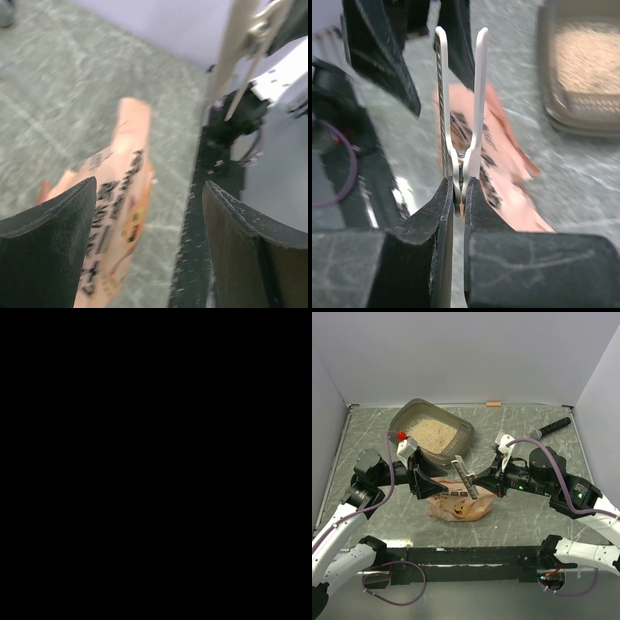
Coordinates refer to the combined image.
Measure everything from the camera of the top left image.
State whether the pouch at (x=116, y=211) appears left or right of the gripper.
left
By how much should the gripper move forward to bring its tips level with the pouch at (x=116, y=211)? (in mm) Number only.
26
